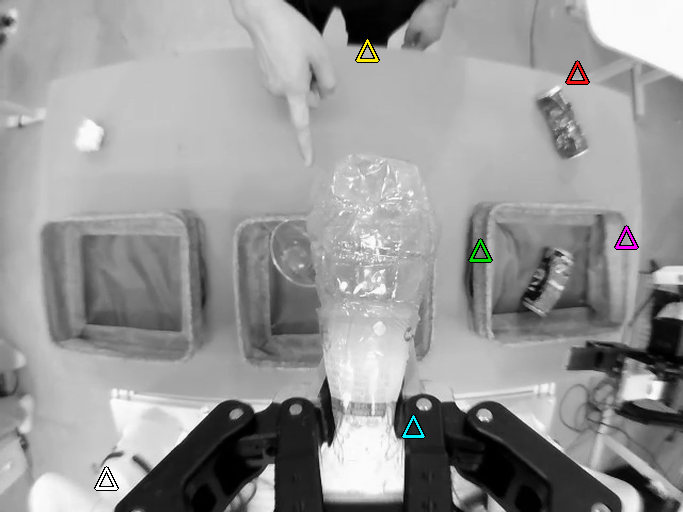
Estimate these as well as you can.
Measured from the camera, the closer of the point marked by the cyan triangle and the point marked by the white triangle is the point marked by the cyan triangle.
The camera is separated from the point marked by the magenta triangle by fifty-six centimetres.
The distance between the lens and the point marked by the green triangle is fifty-eight centimetres.
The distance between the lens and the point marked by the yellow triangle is fifty-eight centimetres.
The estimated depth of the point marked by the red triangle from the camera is one hundred forty-nine centimetres.
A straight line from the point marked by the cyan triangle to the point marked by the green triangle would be fifty-two centimetres long.
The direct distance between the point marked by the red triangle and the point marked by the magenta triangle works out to one hundred forty-four centimetres.
